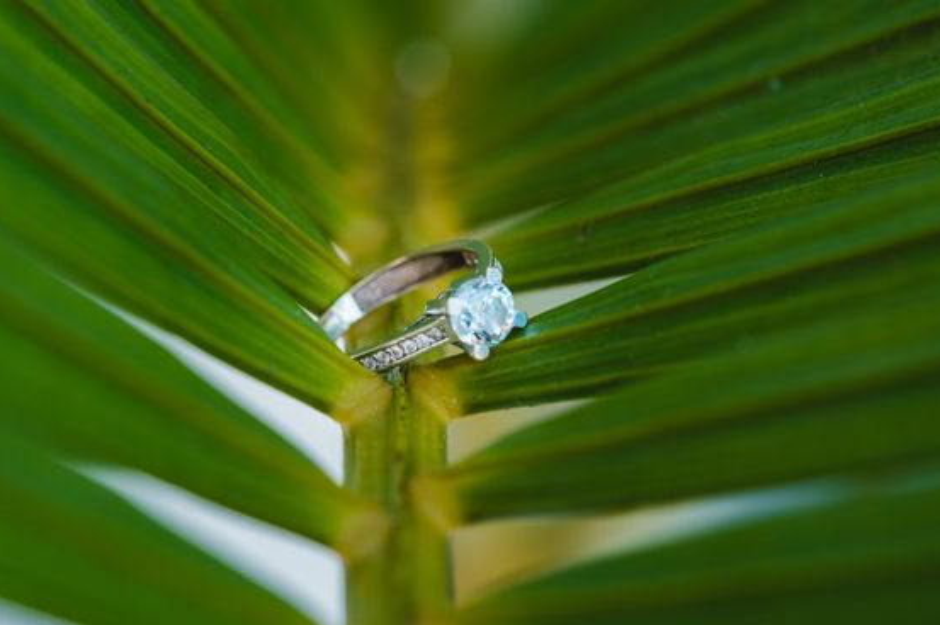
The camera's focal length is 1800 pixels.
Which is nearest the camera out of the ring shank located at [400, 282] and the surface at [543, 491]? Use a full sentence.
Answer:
Of the ring shank located at [400, 282] and the surface at [543, 491], the one in front from the camera's view is the surface at [543, 491].
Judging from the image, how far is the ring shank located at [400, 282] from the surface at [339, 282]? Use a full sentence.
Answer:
Measured point to point, the ring shank located at [400, 282] and the surface at [339, 282] are 13 mm apart.
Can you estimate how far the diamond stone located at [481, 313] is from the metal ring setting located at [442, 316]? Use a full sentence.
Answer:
The straight-line distance between the metal ring setting located at [442, 316] and the diamond stone located at [481, 313] is 4 mm.
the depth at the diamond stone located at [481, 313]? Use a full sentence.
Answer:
From the viewpoint of this photo, the diamond stone located at [481, 313] is 139 mm away.
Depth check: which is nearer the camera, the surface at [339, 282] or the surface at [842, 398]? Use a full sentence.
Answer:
Of the surface at [339, 282] and the surface at [842, 398], nearest the camera position is the surface at [842, 398].
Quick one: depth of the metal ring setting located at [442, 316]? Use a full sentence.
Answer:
Seen from the camera, the metal ring setting located at [442, 316] lies at a depth of 142 mm.
